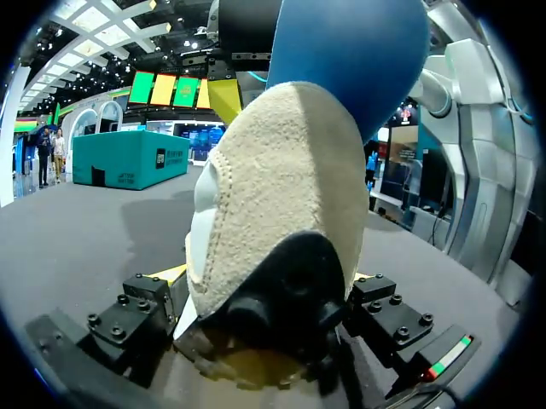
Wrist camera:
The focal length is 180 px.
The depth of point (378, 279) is 7.5 centimetres.
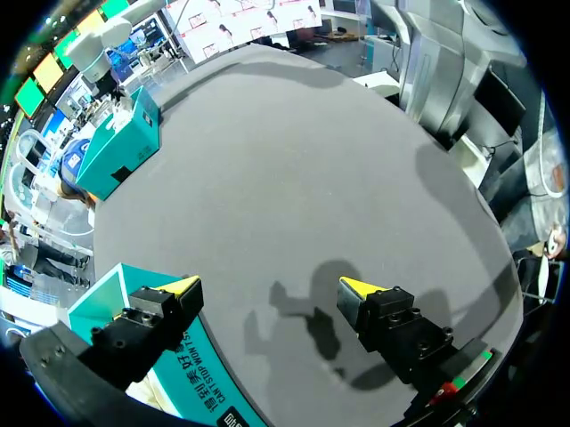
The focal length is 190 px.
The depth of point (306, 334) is 22.6 centimetres.
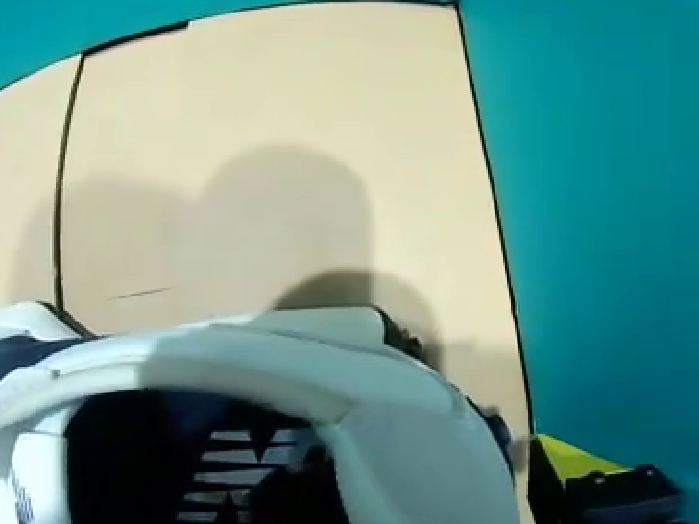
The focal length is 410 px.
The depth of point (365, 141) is 17.4 centimetres.
